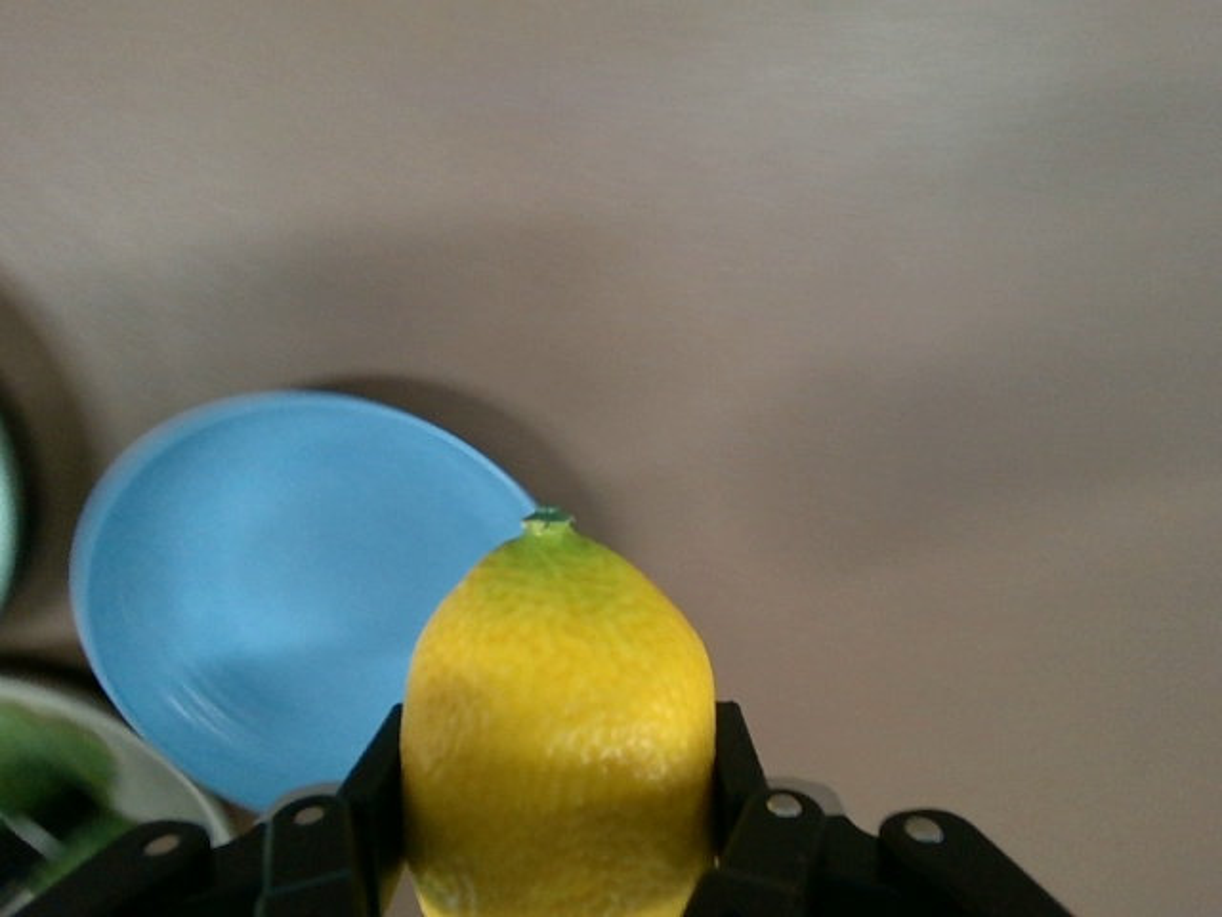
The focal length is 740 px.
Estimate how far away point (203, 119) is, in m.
0.26
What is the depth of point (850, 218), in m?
0.27
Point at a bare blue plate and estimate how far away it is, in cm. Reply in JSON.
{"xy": [268, 574], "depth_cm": 30.3}
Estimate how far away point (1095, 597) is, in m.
0.33
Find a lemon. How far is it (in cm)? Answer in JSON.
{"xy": [558, 736], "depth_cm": 11.6}
